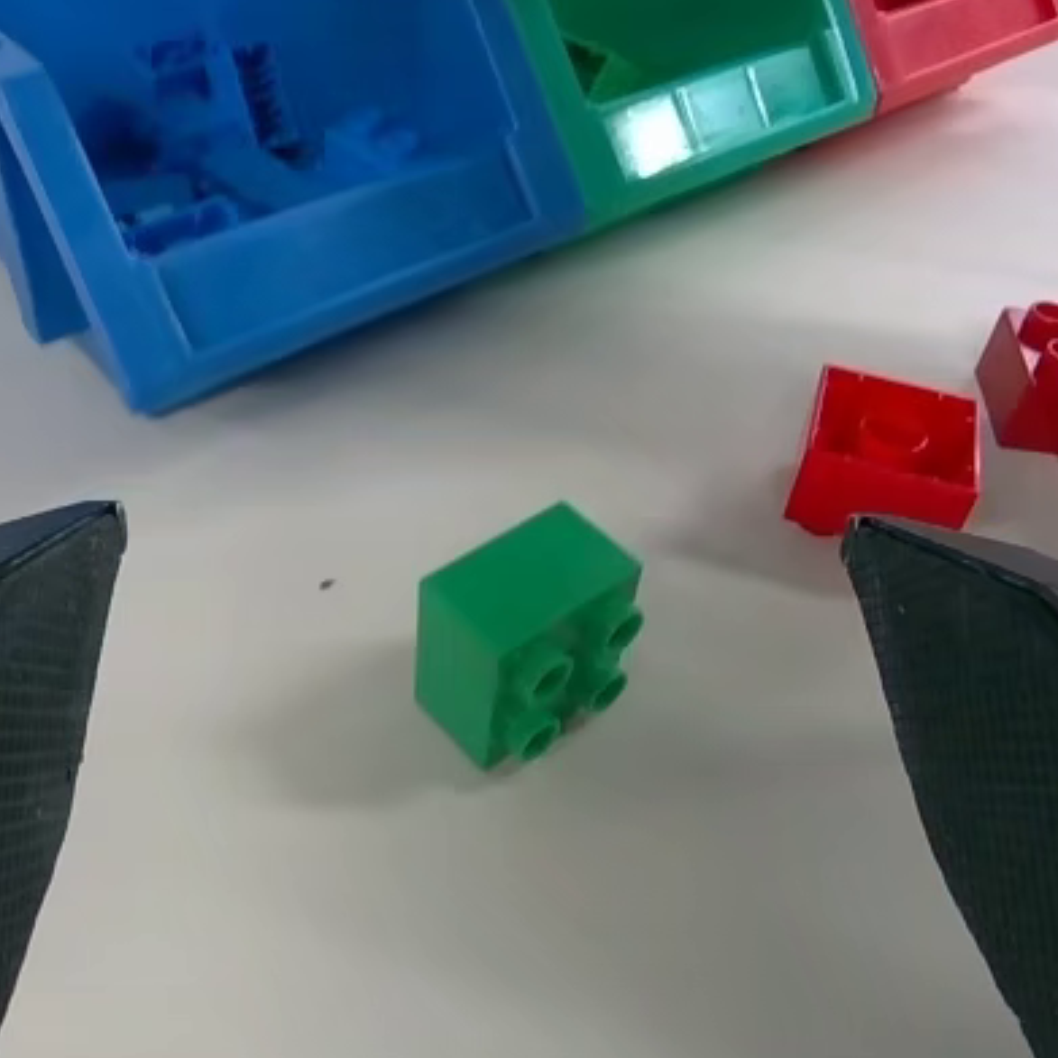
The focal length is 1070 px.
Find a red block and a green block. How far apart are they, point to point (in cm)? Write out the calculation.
Red block: at (888, 447), depth ≈ 21.5 cm
Green block: at (529, 623), depth ≈ 16.7 cm
Offset in the image plane ≈ 8.3 cm
Depth offset = 21.5 - 16.7 = 4.8 cm
Total distance = √(offset in the image plane² + depth offset²) = √(8.3² + 4.8²) = 9.6 cm
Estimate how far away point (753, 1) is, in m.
0.333
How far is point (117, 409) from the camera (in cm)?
25.2
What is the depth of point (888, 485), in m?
0.209
